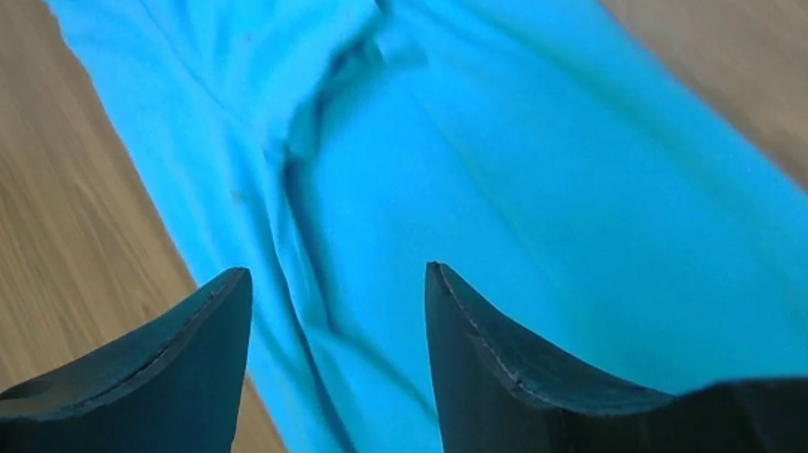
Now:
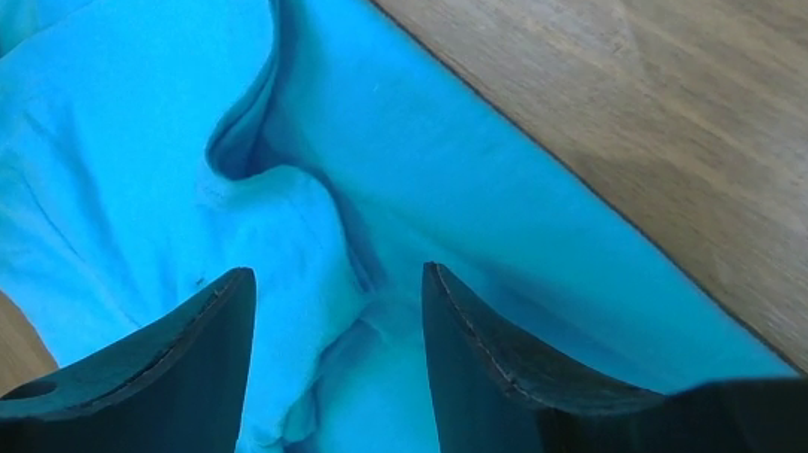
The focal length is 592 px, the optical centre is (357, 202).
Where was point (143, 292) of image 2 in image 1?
[201, 52]
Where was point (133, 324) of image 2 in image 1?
[187, 71]
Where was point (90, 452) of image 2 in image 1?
on the gripper
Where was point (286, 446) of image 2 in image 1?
[287, 170]
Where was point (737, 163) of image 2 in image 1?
out of view
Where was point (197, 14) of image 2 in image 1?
out of view
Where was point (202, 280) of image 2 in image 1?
[251, 31]
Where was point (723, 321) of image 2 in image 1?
[621, 35]
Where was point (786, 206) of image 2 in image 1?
out of view
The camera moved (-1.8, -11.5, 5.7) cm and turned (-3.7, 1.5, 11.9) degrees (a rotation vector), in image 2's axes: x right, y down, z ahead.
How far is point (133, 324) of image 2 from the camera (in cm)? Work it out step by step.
Same point in image 1: (187, 71)
Lens distortion: small
Without the rotation = (187, 71) rotated by (3.7, -1.5, -11.9) degrees = (140, 70)
Shift in y = 70 - 324 = -254 px
Pixels from centre = 70 - 202 = -132 px
Depth = (focal length * move down - pixels from centre * move ahead) / shift = (592 * (-11.5) - (-132) * 5.7) / (-254) = (-6808 - (-752.4)) / (-254) = -6055.6 / (-254) = 23.8 cm
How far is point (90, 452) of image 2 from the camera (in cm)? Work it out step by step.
Same point in image 1: it moves with the camera, so can't triangulate
Depth by eye: about 5.7 cm
